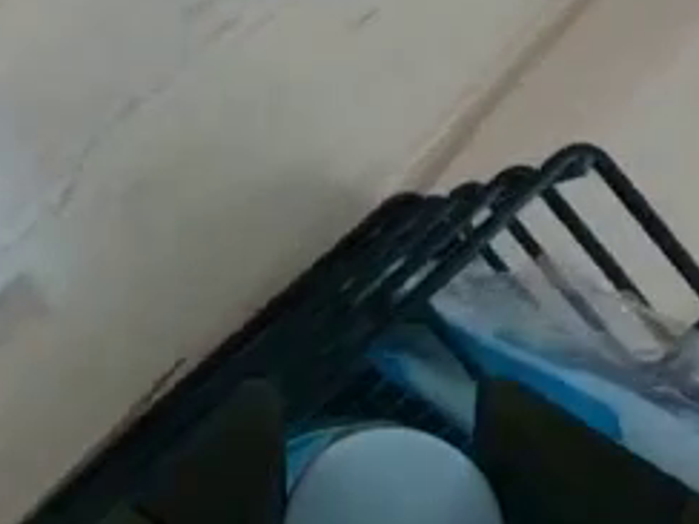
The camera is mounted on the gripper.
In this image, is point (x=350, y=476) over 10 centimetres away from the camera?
no
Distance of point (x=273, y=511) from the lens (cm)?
Roughly 7.9 centimetres.
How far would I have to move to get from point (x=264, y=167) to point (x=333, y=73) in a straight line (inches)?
They're about 1.2 inches apart.
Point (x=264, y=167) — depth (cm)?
Roughly 23.9 centimetres from the viewpoint.
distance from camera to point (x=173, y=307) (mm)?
I'd say 231 millimetres.
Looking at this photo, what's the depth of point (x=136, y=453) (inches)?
Depth: 8.7 inches.
